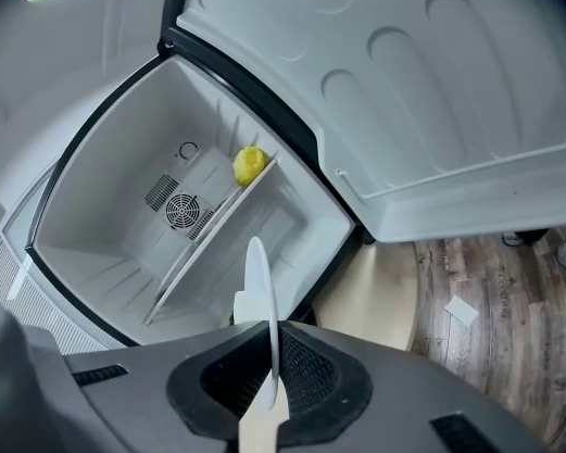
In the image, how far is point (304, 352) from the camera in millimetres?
70

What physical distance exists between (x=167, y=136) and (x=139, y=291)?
344 millimetres

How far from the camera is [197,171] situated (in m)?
0.368

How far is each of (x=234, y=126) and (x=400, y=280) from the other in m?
0.351

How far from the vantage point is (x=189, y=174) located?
362mm

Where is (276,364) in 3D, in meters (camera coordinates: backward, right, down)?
(-0.085, -0.003, 0.089)

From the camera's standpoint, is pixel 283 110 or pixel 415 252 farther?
pixel 415 252

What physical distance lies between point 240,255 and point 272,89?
36.5 cm

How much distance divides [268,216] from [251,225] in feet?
0.172

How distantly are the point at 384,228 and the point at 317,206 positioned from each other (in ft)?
0.464

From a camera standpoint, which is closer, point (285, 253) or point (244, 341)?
point (244, 341)

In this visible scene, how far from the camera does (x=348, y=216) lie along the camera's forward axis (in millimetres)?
278

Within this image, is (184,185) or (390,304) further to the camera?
(184,185)

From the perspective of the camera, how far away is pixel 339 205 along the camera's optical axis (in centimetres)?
27.0

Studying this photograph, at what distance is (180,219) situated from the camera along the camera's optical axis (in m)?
0.354

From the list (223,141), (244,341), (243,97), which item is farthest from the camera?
(223,141)

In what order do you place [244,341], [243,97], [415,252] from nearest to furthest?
[244,341] → [243,97] → [415,252]

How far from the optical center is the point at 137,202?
31.6cm

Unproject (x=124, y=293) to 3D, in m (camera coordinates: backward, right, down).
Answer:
(-0.206, -0.286, 0.116)

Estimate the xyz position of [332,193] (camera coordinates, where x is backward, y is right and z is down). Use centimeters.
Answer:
(-26.4, 8.2, -5.4)

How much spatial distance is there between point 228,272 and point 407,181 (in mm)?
416

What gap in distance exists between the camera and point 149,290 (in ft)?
0.893

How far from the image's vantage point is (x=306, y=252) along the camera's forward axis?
12.48 inches
